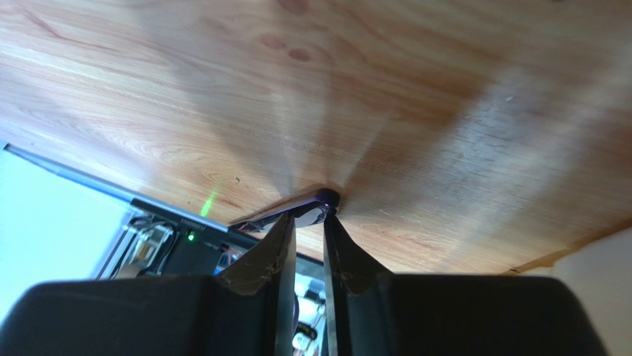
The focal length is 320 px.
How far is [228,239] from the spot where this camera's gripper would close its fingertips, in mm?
248

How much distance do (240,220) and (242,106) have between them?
7.75 inches

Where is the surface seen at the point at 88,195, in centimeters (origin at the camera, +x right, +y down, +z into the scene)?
(-42.6, 3.4, 60.1)

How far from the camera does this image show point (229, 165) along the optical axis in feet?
0.456

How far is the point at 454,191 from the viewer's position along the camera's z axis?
0.085m

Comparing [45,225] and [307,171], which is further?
[45,225]

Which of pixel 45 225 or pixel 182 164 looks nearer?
pixel 182 164

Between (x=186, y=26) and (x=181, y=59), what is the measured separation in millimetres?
13

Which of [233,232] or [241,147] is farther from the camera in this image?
[233,232]

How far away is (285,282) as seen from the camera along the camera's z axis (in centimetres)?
8.4

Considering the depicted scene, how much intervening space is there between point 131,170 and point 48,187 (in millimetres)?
423

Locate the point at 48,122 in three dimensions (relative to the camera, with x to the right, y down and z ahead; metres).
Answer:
(-0.164, -0.034, 0.195)

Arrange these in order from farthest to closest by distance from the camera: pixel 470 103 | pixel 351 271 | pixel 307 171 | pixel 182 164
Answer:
1. pixel 182 164
2. pixel 307 171
3. pixel 351 271
4. pixel 470 103

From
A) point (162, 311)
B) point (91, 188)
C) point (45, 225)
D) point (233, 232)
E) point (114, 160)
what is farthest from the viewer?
point (45, 225)

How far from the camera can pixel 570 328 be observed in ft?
0.099

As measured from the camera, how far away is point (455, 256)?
0.139m

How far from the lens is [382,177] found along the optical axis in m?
0.094

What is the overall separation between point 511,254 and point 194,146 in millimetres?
127

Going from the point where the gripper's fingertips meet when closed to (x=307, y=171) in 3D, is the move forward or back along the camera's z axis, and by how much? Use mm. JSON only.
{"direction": "back", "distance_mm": 38}

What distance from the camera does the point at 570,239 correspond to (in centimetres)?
8.6

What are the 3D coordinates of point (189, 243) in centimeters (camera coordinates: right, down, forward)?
(-14.4, 7.8, 37.5)

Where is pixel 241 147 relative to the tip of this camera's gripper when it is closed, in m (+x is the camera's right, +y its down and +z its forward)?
(-0.025, -0.028, -0.036)

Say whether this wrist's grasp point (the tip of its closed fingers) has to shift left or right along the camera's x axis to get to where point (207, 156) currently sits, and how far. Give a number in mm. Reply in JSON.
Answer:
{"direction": "left", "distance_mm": 45}

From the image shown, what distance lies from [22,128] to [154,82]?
24.2cm

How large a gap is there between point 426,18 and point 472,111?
0.021 metres

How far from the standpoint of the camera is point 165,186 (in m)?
0.248

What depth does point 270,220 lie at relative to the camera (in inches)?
7.89
